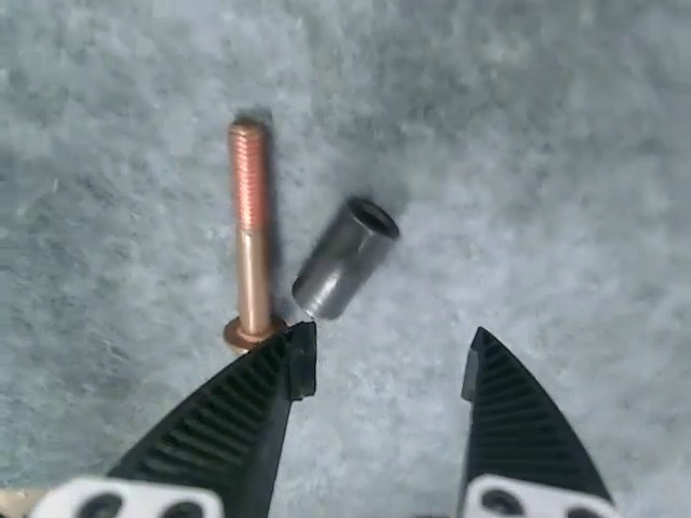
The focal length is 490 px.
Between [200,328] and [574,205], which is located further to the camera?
[200,328]

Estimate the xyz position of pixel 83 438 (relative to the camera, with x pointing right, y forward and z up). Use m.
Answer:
(-0.110, 0.197, -0.072)

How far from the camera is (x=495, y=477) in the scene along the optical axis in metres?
0.079

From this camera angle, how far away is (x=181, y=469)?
0.081 m

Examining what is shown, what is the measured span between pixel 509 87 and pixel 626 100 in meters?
0.033

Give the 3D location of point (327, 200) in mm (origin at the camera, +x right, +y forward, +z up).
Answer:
(-8, 143, 17)

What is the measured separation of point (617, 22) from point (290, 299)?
0.120m

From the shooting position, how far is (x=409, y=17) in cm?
11.8

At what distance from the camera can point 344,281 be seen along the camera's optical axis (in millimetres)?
140

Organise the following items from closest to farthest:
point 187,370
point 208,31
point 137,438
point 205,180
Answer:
point 208,31 < point 205,180 < point 187,370 < point 137,438

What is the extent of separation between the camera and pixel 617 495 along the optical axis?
0.772 ft

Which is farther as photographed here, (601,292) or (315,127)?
(601,292)

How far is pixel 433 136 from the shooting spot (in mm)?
134

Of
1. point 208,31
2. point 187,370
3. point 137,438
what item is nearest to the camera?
point 208,31

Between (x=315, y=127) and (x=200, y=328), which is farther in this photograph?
(x=200, y=328)

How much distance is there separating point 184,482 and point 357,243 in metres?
0.074

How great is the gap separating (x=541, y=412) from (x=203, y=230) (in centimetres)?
10.5

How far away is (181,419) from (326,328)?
0.081 m

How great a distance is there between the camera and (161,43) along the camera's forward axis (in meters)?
0.119

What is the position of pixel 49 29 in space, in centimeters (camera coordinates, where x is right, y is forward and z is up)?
(-7.3, 11.6, 5.5)

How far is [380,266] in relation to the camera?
0.157 meters

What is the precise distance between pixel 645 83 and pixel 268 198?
10.6 cm

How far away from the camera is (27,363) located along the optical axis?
174mm
